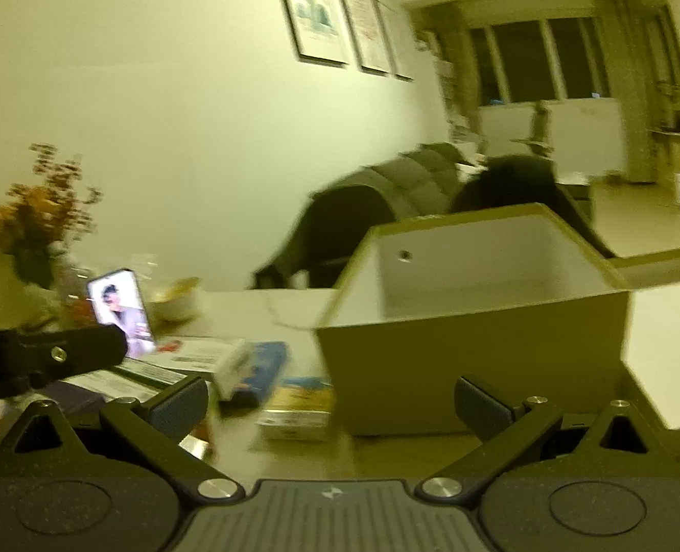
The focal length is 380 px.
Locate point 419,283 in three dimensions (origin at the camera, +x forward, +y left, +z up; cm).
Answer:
(55.8, -11.8, -1.1)

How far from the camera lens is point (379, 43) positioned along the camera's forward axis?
2.52 metres

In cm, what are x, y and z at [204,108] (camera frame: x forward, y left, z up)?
(109.5, 43.4, 54.3)

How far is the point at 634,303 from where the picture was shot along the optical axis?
1.241 feet

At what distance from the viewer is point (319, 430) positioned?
0.32 metres

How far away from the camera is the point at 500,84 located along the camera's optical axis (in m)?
4.09

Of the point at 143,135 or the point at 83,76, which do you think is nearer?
the point at 83,76

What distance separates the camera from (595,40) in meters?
3.18

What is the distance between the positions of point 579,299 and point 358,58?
94.16 inches

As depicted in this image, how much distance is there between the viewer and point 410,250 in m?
0.54

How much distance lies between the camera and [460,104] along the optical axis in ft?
13.72

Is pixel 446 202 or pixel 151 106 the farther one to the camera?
pixel 446 202

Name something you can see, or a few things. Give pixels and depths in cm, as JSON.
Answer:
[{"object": "olive box", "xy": [471, 343], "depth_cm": 25.8}, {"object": "blue carton", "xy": [266, 366], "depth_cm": 43.9}, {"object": "yellow-and-blue packet", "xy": [300, 406], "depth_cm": 35.3}]

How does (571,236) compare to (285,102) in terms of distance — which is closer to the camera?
(571,236)

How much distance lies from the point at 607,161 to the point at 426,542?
5.08 m

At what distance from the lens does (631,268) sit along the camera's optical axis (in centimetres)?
40.8

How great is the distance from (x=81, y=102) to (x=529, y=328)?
1.03 m

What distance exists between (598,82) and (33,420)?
521.8 centimetres
